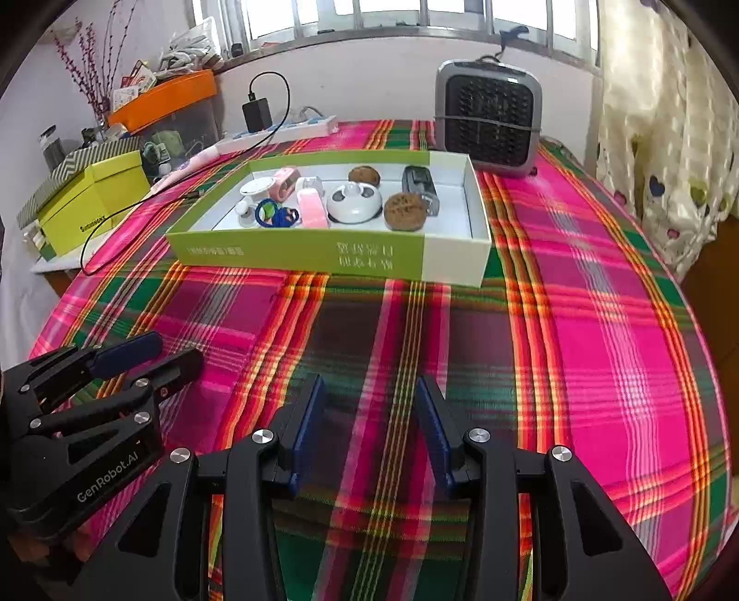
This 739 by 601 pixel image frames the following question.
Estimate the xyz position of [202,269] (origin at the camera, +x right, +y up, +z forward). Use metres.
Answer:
(-0.135, 0.033, 0.204)

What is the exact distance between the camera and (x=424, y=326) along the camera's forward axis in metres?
0.153

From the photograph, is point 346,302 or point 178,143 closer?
point 346,302

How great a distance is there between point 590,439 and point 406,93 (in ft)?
2.139

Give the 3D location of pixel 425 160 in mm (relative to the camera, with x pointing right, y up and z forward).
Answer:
(55, 143, 242)

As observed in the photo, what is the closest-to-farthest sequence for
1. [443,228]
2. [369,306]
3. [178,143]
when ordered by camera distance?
[369,306]
[443,228]
[178,143]

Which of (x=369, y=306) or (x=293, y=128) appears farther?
(x=293, y=128)

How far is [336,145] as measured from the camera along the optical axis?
377mm

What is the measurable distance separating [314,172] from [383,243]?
171mm

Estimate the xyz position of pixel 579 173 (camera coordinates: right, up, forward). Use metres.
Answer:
(0.321, 0.207, 0.304)

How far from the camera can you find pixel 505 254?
0.185m

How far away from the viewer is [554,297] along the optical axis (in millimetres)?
156

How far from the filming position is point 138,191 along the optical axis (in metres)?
0.386

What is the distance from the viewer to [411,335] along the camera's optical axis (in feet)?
0.490

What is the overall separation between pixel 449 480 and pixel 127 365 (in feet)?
0.597

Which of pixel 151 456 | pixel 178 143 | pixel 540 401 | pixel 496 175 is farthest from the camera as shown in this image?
pixel 178 143

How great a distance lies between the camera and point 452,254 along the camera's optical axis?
152 millimetres

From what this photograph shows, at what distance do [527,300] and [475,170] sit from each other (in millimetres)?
195

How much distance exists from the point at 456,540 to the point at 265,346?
0.137 m

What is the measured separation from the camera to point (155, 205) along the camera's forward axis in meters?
0.337

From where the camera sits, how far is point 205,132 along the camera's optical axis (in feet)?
1.695

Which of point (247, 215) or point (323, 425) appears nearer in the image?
point (323, 425)

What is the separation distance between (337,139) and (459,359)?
411 millimetres
